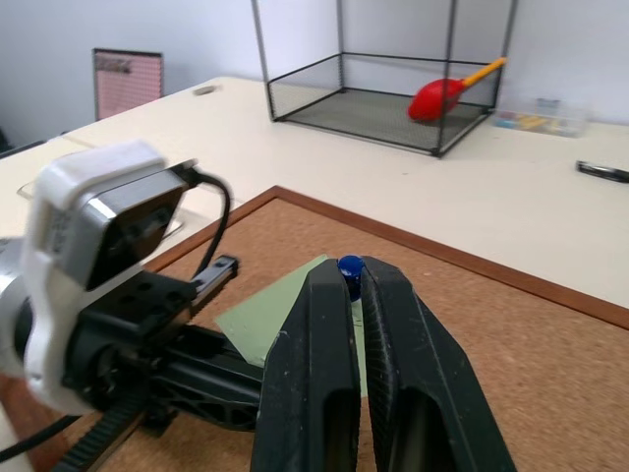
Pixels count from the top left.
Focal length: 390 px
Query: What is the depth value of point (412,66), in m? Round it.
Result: 0.63 m
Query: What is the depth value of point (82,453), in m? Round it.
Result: 0.14 m
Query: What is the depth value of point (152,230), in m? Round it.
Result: 0.15 m
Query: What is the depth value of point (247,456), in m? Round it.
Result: 0.20 m
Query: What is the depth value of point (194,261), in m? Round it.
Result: 0.34 m
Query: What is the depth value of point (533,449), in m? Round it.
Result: 0.19 m
